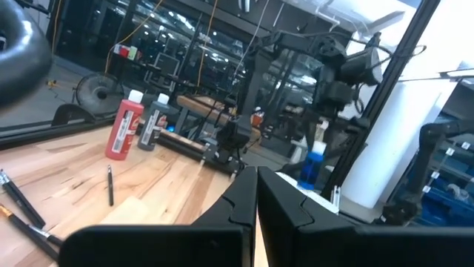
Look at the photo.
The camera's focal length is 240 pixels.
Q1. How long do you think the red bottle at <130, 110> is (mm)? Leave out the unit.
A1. 166

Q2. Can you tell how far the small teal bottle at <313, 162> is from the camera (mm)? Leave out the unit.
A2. 514

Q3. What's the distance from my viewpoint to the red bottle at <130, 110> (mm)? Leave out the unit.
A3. 532

